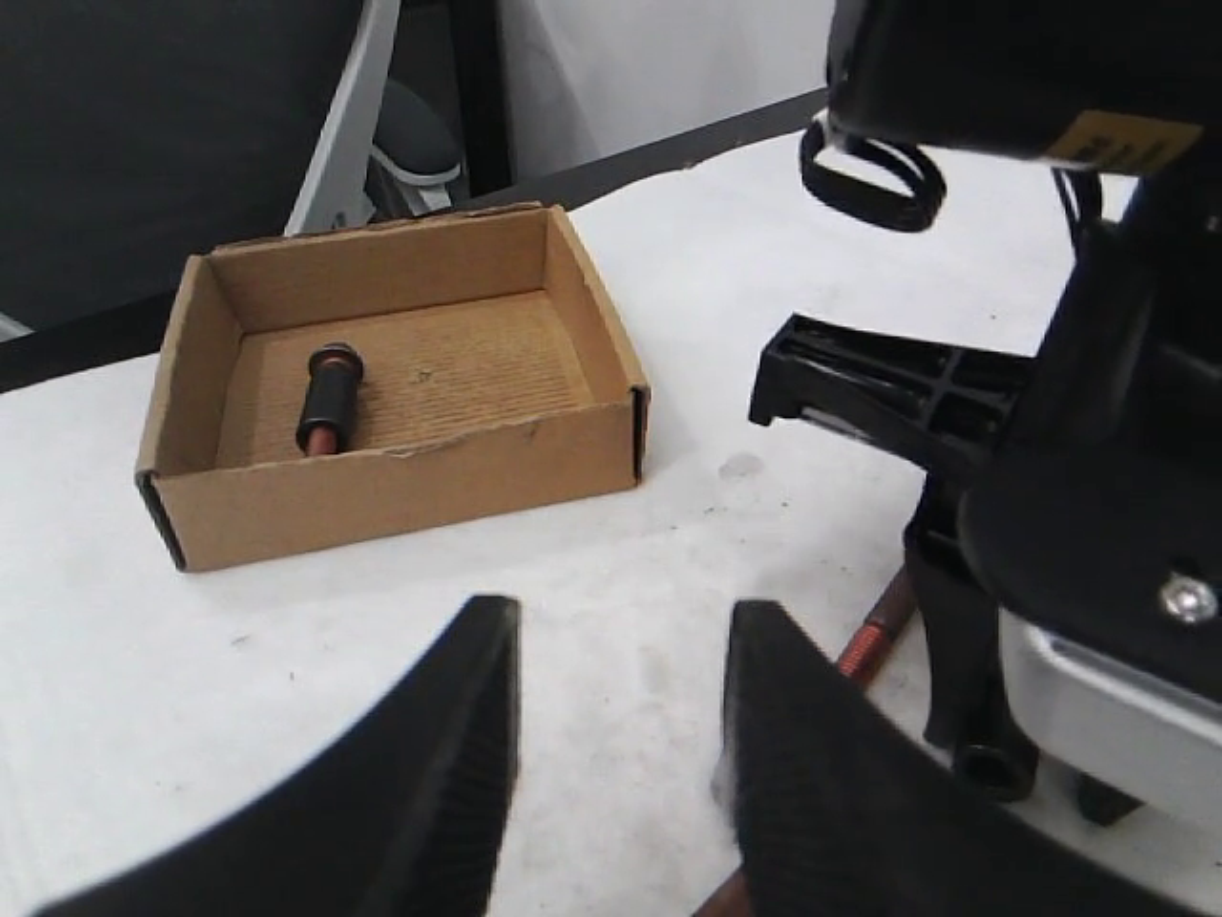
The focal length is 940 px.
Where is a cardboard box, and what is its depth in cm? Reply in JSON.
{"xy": [503, 392], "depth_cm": 37.0}
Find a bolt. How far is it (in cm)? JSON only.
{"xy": [1190, 600], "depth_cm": 10.9}
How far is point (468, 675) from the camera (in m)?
0.095
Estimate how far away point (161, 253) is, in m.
0.675
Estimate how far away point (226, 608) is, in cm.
28.3
